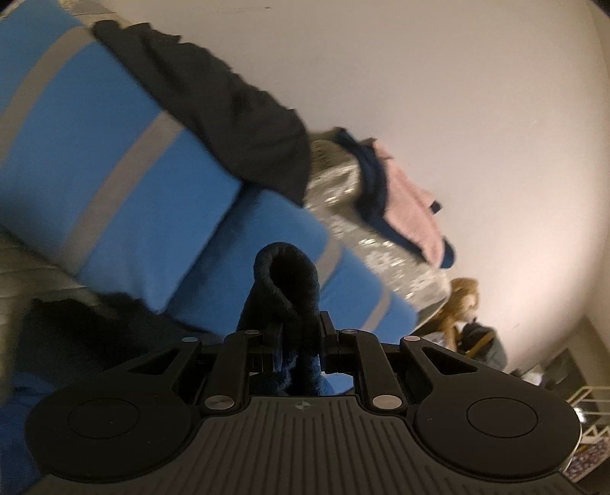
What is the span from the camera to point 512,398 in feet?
0.166

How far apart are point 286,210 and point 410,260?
435mm

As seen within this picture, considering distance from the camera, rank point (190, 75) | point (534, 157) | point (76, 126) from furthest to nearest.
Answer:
point (534, 157)
point (190, 75)
point (76, 126)

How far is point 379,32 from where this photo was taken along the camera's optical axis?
0.524 m

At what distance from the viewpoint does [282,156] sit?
47.8 centimetres

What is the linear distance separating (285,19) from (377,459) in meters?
0.740

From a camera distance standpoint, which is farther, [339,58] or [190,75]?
[339,58]

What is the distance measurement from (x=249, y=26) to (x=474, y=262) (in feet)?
3.912

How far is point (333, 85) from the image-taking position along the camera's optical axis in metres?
0.611

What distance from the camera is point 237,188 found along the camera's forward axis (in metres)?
0.459

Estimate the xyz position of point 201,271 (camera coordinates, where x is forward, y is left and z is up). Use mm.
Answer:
(467, 175, -28)

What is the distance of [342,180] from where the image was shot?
1.918 ft

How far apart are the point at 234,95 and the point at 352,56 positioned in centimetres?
35.0

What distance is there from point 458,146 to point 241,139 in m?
0.684

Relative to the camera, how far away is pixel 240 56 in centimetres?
53.3

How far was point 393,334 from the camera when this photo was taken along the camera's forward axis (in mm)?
710

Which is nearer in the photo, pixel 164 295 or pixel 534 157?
pixel 164 295

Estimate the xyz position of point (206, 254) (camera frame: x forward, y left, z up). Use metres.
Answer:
(0.466, 0.164, 0.001)

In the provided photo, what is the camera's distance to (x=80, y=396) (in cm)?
5.0

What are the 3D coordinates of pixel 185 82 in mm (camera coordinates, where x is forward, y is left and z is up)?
(340, 176, 260)

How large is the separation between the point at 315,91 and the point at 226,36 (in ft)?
0.860

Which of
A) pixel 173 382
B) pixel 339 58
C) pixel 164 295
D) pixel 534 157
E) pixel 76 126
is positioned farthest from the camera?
pixel 534 157

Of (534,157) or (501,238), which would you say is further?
(501,238)
